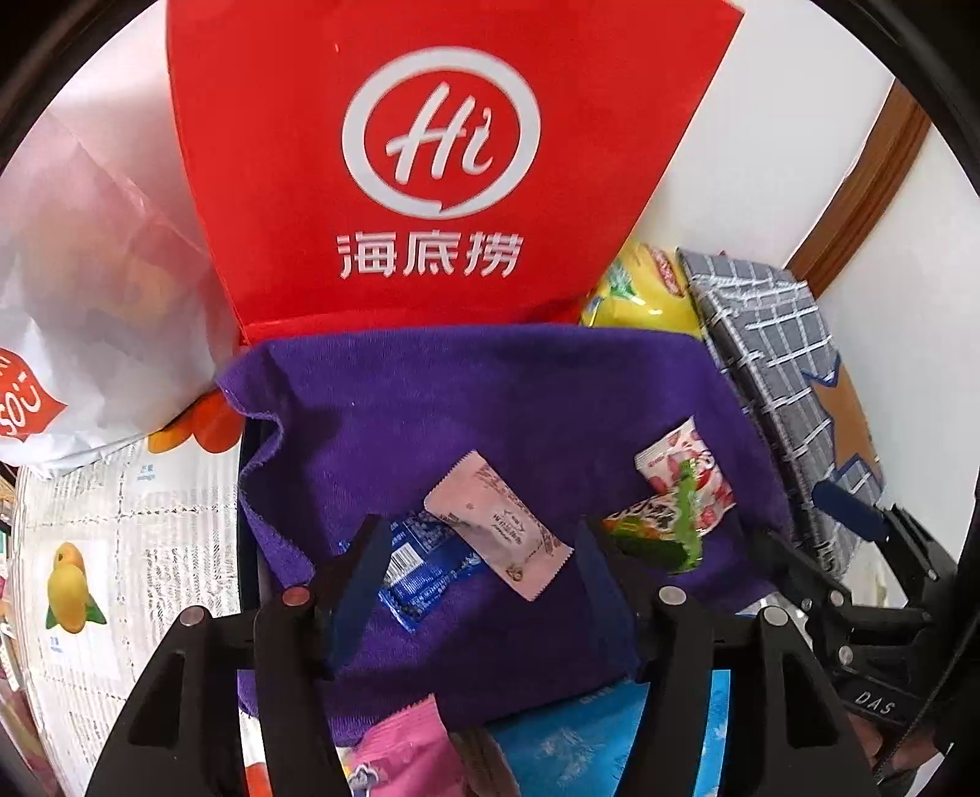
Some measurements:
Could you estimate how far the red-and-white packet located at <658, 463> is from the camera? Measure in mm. 225 mm
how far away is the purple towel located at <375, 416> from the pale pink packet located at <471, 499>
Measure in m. 0.079 m
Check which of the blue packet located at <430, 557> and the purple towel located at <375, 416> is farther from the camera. The purple towel
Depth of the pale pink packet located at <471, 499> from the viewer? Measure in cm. 18.5 cm
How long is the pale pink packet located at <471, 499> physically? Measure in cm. 7.6 cm
